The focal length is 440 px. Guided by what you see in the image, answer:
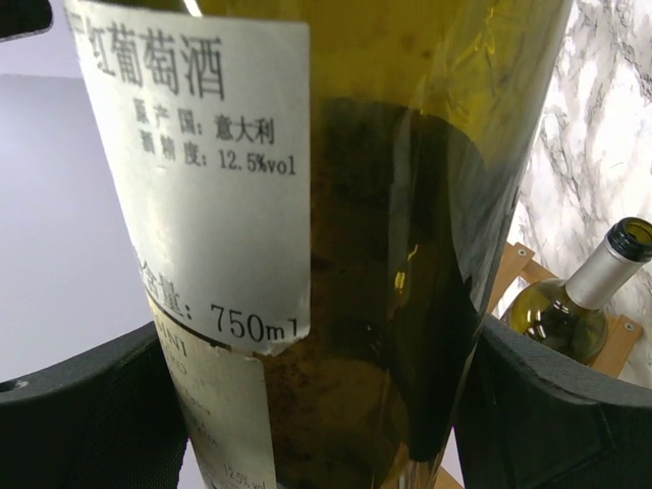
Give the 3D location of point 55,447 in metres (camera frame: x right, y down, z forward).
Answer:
(-0.040, 0.030, 0.066)

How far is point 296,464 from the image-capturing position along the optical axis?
82 mm

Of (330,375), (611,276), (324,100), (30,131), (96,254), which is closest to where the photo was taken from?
(324,100)

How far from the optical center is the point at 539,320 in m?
0.336

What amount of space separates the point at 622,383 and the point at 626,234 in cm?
22.9

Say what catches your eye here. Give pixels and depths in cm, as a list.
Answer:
- rack (512, 270): 38.5 cm
- bottle (349, 255): 6.1 cm

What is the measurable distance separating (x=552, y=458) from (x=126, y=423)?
77 mm

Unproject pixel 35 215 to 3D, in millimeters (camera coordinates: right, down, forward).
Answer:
(-443, -44, 691)

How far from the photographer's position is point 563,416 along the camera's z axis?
6.2 cm

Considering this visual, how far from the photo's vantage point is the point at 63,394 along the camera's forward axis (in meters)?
0.072

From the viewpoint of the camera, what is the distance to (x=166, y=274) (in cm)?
6.8

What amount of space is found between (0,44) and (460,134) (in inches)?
35.71

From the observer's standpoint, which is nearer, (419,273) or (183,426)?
(419,273)

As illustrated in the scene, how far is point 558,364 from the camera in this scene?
0.086 metres

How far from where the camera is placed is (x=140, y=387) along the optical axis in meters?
0.092

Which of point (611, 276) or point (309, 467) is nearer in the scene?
point (309, 467)

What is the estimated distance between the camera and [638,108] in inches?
14.48
